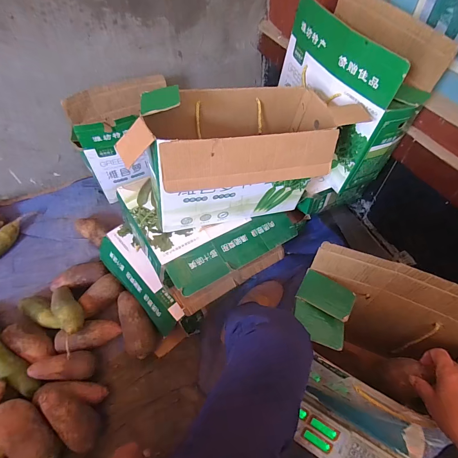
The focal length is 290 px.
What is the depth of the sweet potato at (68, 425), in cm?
64.4
